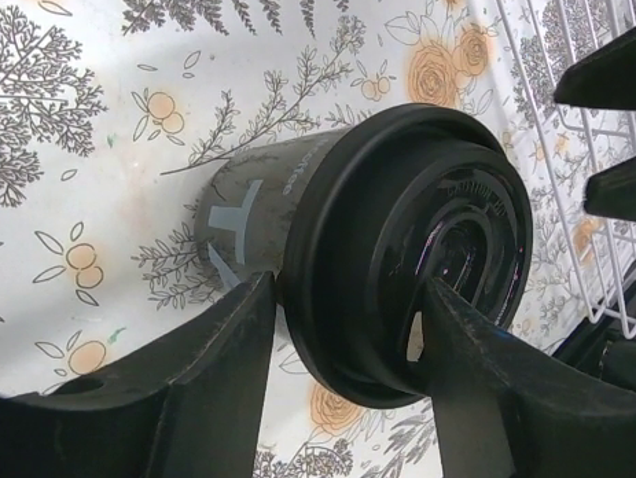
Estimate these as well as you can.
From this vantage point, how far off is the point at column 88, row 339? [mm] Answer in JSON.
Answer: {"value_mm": 197}
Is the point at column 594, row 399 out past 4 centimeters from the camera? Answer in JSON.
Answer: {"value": true}
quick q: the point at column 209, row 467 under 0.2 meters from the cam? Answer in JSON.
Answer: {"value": true}
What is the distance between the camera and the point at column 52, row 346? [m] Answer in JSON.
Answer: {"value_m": 0.19}
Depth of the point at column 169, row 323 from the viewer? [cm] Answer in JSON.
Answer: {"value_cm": 22}
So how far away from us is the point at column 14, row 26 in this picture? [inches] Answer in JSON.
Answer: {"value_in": 7}
